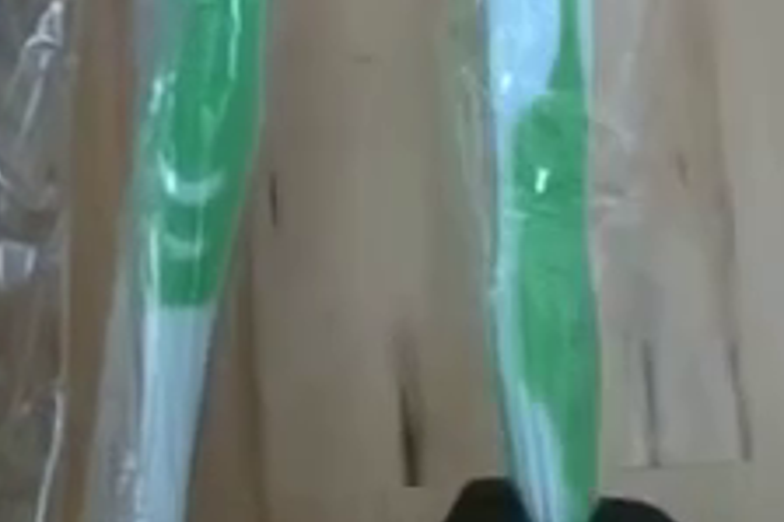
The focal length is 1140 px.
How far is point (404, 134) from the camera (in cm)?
12.4
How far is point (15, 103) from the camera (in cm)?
12.1
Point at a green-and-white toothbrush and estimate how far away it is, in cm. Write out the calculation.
Position in the image: (530, 152)
Edges: (494, 332), (596, 332)
Size in pixels = 596 − 494 = 102 px
Actual size ≈ 1.1 cm
Depth = focal length × actual size ÷ size in pixels = 1140 × 1.1 ÷ 102 = 12.3 cm
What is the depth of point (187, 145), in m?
0.12
